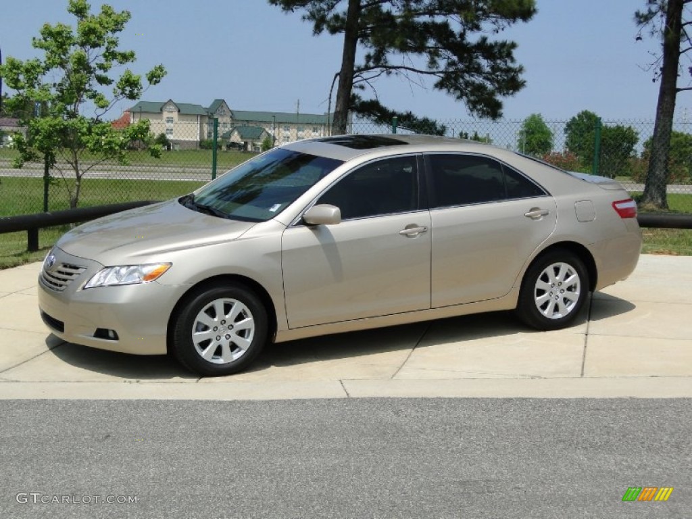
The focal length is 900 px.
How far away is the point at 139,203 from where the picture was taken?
12.7 metres

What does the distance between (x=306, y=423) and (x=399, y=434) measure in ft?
1.89

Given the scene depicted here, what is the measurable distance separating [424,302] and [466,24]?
12656 millimetres

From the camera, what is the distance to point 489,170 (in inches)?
293

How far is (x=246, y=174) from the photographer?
24.8 feet

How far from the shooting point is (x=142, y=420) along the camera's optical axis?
214 inches

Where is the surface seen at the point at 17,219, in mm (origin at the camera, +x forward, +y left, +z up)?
(10414, 3803, 465)

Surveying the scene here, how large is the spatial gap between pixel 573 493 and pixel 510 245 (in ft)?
10.0

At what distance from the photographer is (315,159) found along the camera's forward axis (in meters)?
7.23

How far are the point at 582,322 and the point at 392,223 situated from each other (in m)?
2.33

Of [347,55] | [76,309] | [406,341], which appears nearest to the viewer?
[76,309]

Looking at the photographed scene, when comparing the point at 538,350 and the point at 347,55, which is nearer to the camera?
the point at 538,350

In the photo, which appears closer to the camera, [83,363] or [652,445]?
[652,445]

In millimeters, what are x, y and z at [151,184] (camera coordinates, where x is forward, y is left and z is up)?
(22172, 4801, 1839)

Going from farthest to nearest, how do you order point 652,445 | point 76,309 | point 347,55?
point 347,55 → point 76,309 → point 652,445

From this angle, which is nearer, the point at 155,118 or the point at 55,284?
the point at 55,284

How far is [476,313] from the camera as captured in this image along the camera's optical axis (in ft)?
25.2

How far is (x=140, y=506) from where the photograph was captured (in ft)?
13.9

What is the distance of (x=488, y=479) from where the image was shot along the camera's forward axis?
4.64 meters

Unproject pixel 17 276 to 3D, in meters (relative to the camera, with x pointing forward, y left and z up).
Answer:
(9.53, 3.48, -0.18)

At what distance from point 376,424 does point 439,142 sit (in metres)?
2.95

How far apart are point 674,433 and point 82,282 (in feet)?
12.9

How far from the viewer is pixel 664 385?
6.34 meters
